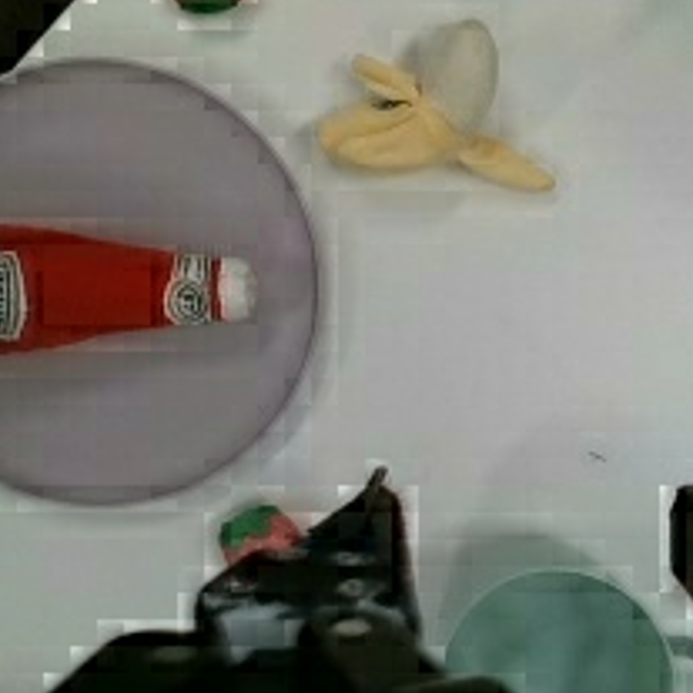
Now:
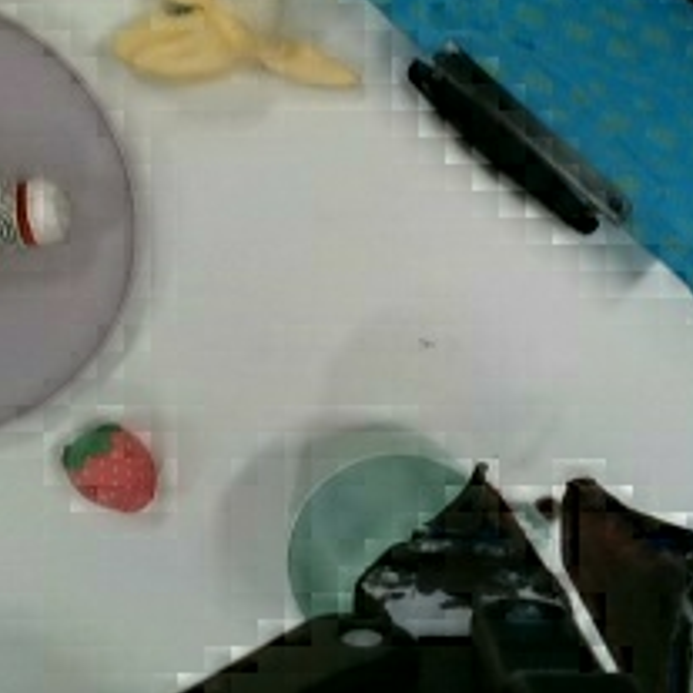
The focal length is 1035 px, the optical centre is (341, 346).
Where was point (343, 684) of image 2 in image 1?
on the gripper
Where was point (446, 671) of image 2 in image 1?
on the gripper
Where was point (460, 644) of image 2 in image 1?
on the gripper
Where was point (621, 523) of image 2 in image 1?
on the gripper
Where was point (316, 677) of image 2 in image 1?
on the gripper
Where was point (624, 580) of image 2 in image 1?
on the gripper
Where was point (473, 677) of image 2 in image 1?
on the gripper
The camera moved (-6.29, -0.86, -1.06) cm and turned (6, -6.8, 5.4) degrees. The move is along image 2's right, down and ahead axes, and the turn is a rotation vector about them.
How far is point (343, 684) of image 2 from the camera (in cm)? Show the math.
In image 1: it moves with the camera, so can't triangulate
Estimated depth ≈ 9.8 cm
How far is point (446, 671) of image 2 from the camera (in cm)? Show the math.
In image 1: it moves with the camera, so can't triangulate
Estimated depth ≈ 11.1 cm
